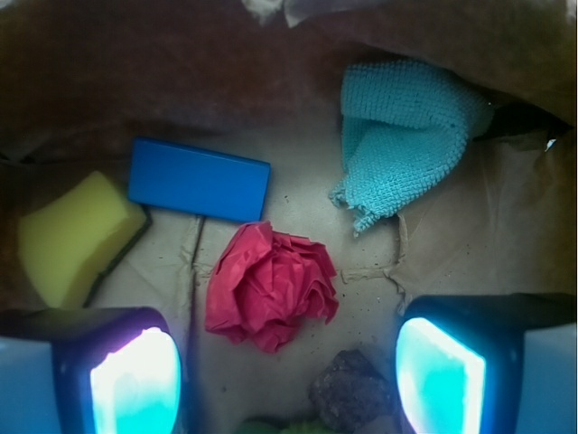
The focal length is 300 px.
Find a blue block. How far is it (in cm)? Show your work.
Location: (200, 180)
Edge pixels: (130, 168), (266, 194)
Apparent span = √((266 − 130)² + (194 − 168)²) = 138 px
Actual span ≈ 6.1 cm
Depth = focal length × actual span ÷ apparent span = 300 × 6.1 ÷ 138 = 13.3 cm
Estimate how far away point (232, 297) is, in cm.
9.5
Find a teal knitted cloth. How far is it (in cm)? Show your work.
Location: (406, 136)
Edge pixels: (348, 67), (434, 184)
Apparent span = √((434 − 348)² + (184 − 67)²) = 145 px
Actual span ≈ 5.6 cm
Depth = focal length × actual span ÷ apparent span = 300 × 5.6 ÷ 145 = 11.6 cm
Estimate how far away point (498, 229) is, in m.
0.142
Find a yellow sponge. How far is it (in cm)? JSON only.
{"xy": [72, 235], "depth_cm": 12.3}
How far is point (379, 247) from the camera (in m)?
0.147
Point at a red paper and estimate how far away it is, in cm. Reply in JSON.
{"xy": [270, 285], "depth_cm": 10.2}
